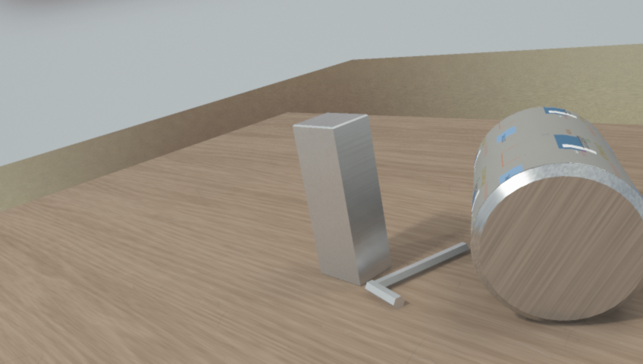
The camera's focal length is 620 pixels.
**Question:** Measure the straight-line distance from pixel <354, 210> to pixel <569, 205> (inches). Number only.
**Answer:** 4.5

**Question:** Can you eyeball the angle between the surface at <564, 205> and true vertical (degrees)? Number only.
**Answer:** 0

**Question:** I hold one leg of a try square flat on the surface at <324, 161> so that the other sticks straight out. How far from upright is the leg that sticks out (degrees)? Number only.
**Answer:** 90

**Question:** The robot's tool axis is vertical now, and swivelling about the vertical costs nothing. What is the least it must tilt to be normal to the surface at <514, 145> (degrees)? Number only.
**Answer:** 21

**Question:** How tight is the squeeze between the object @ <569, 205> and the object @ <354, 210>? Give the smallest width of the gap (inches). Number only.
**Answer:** 1.9

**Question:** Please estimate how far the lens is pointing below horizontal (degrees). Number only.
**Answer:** 17

